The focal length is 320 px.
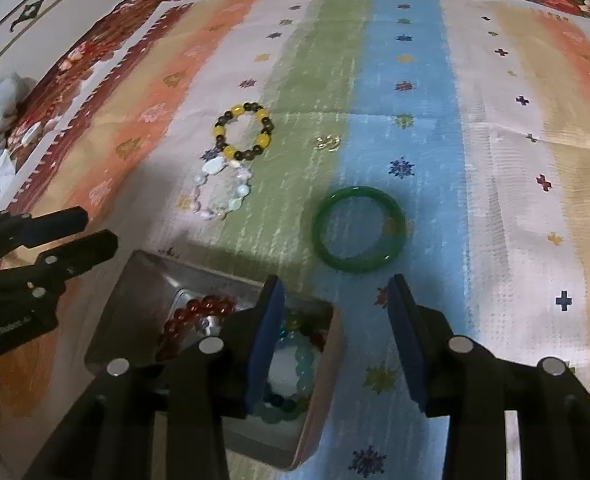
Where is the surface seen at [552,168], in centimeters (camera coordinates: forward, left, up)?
(23.2, -24.9, 6.4)

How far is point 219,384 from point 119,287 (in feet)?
0.506

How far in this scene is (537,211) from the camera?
8.64 inches

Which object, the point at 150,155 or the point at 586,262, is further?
the point at 150,155

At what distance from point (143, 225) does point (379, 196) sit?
223mm

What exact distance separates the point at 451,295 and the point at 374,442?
0.381ft

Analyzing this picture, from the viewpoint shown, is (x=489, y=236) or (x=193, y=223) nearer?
(x=489, y=236)

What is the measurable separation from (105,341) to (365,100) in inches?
12.79

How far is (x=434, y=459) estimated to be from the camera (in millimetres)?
155

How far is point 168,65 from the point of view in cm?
43.7

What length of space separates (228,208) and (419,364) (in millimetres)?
233

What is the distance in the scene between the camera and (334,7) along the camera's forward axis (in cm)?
43.3

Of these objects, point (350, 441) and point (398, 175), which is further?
point (398, 175)

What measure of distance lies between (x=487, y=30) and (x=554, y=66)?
12.2 centimetres

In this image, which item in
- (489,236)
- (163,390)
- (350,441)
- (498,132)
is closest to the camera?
(163,390)

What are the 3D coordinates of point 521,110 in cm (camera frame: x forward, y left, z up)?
(26.8, -24.9, 14.0)

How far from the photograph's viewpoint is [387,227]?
245 millimetres

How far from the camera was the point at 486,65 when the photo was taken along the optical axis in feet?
1.014

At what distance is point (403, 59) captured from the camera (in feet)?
1.108

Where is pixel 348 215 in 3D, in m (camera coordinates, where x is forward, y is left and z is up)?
(0.258, -0.043, 0.020)

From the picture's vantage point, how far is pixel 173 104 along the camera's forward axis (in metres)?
0.379

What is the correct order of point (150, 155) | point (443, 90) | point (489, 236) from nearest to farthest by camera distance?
1. point (489, 236)
2. point (443, 90)
3. point (150, 155)

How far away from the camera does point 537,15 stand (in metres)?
0.360
